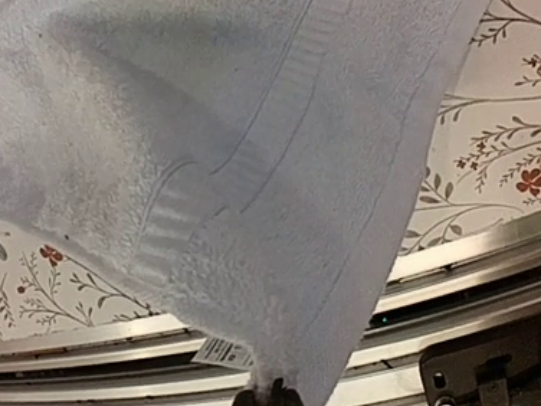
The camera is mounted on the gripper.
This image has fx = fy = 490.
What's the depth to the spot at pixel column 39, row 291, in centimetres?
32.4 centimetres

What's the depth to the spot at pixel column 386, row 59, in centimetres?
23.0 centimetres

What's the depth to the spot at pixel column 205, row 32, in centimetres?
24.9 centimetres

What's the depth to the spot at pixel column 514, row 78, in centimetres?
21.9 centimetres

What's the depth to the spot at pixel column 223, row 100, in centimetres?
25.6 centimetres

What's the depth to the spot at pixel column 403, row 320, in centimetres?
27.1 centimetres

